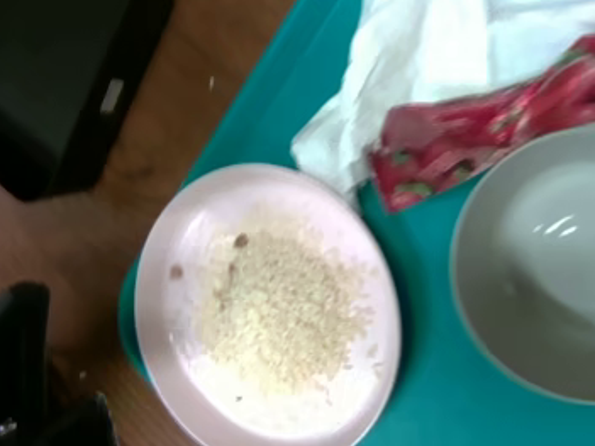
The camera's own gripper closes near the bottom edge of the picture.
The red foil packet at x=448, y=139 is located 18.2 centimetres from the end effector's fingertips.
